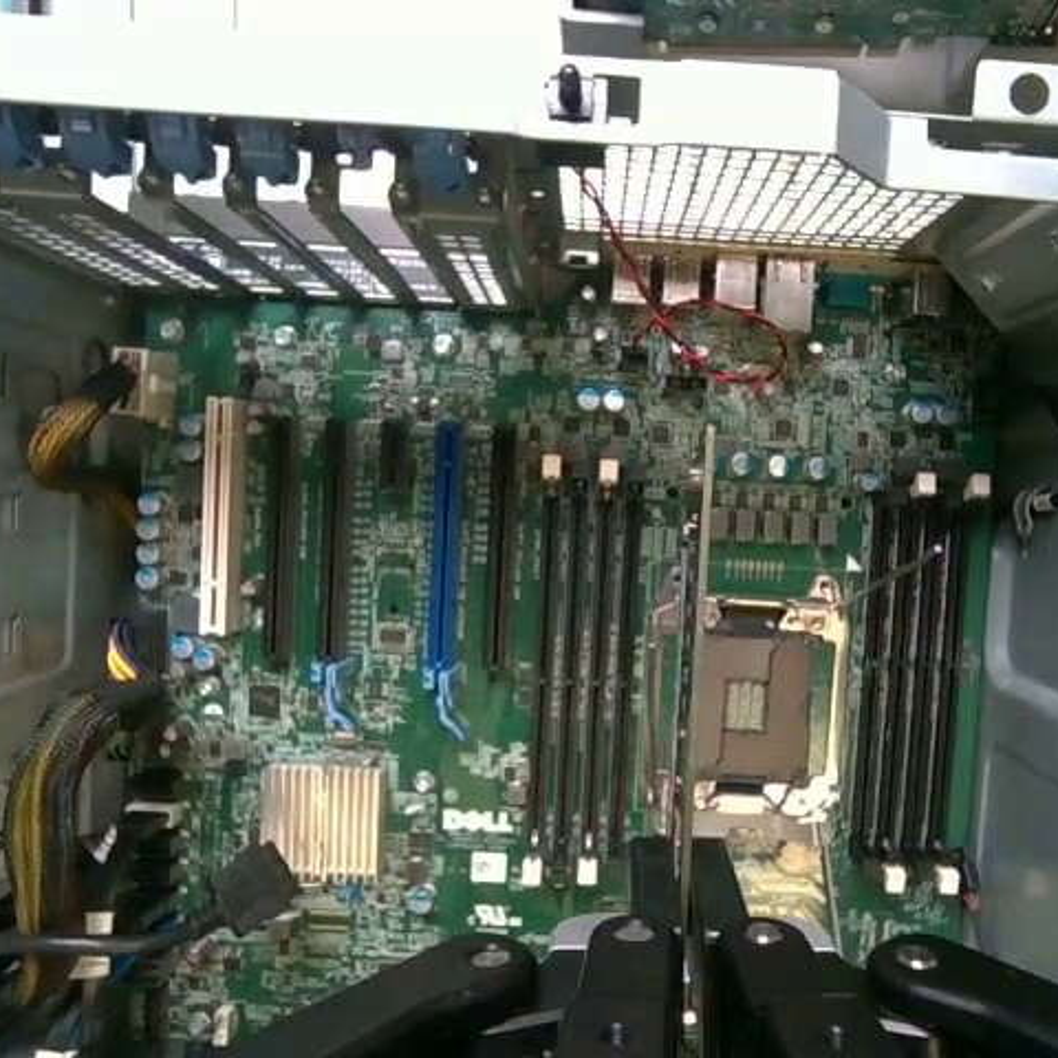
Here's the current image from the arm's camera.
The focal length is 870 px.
Would swinging the camera right bring the heatsink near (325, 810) closer to the middle of the image?

no

In a vertically flipped version of this photo, is the heatsink on the left or right?

left

